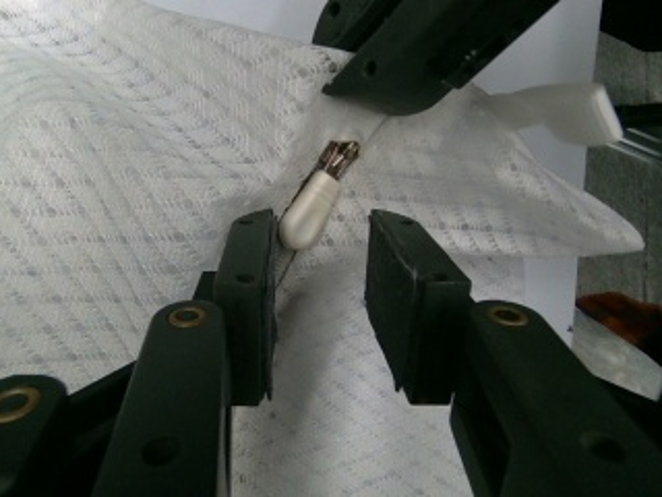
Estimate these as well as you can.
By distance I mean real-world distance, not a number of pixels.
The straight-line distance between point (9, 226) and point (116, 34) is 6.8 centimeters.
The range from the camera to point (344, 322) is 12.6 centimeters.
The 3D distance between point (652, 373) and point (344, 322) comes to 17.4 centimeters.
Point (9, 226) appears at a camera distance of 10.7 centimeters.
